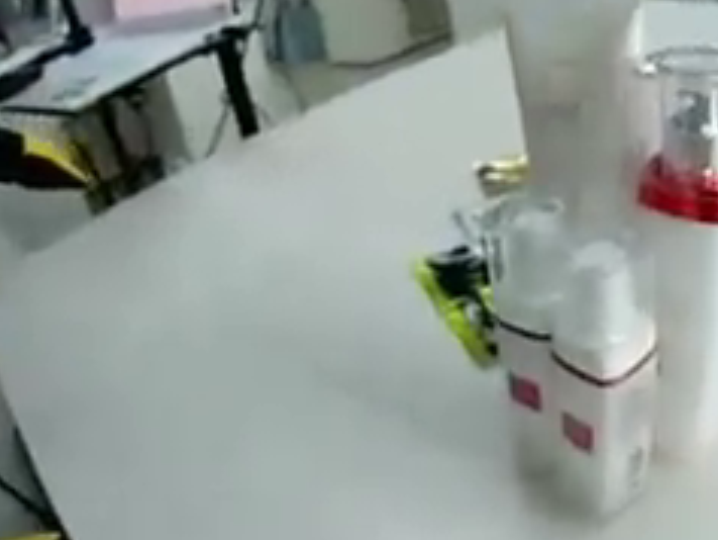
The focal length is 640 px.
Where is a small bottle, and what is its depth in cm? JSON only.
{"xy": [604, 332], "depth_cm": 19.2}
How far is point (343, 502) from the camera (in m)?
0.273
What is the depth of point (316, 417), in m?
0.324
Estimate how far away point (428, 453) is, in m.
0.290
